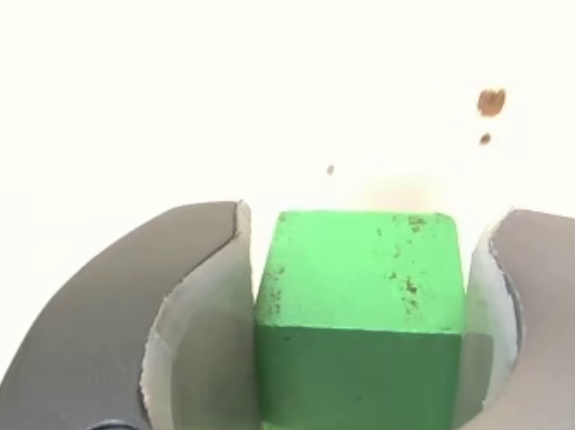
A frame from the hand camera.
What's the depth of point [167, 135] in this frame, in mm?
The depth is 272 millimeters.
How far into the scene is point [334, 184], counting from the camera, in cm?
Close to 27.9 centimeters.
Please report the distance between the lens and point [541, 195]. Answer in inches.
It's roughly 10.9 inches from the lens.
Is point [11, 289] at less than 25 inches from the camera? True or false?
True
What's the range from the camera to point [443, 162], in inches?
It's about 10.7 inches away.
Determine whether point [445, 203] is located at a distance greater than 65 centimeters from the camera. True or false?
False
